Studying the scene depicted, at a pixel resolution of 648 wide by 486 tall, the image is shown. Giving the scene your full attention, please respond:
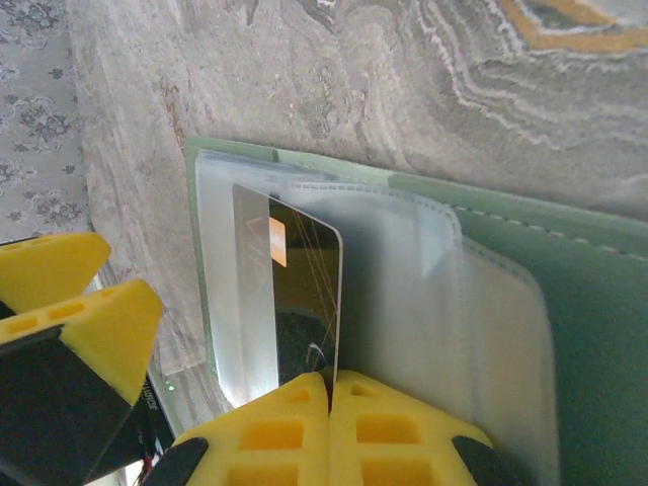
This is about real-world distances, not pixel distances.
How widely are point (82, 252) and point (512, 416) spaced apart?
226mm

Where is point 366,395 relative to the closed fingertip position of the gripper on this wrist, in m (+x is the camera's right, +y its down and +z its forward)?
(0.007, -0.004, -0.012)

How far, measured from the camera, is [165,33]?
174 millimetres

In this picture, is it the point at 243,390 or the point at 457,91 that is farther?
the point at 243,390

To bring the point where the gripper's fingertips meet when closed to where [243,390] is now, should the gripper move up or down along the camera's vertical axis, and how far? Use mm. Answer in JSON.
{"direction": "down", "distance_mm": 20}

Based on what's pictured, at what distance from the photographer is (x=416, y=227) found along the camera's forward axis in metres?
0.076

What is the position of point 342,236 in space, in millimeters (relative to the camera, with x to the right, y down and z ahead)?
(4, -2, 91)

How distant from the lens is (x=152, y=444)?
1.082 ft

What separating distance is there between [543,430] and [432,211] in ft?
0.132

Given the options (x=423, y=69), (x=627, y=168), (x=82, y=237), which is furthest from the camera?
(x=82, y=237)

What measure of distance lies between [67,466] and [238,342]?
0.061 meters

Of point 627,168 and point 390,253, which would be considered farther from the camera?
point 390,253

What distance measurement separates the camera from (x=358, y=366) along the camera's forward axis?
9.4cm

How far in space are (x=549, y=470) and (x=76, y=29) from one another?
1.495ft

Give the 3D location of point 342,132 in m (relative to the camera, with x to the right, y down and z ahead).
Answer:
(0.004, -0.025, 0.090)

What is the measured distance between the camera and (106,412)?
12.3 centimetres

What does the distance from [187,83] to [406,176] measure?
124 millimetres

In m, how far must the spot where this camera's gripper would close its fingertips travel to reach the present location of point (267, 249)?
0.043

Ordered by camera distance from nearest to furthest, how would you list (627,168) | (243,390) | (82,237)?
(627,168) → (243,390) → (82,237)

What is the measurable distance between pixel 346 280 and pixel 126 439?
324mm

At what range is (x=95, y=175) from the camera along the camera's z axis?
40.8 centimetres

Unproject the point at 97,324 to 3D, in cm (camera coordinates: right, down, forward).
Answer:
(-7.1, 2.5, 12.2)

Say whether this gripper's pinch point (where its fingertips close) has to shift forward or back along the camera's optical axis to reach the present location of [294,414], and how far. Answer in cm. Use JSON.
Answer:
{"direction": "back", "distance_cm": 2.2}

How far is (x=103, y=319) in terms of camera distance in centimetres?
12.5

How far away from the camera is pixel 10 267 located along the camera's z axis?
19.9 cm

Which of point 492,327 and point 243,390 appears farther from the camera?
point 243,390

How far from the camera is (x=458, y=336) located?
7.2 centimetres
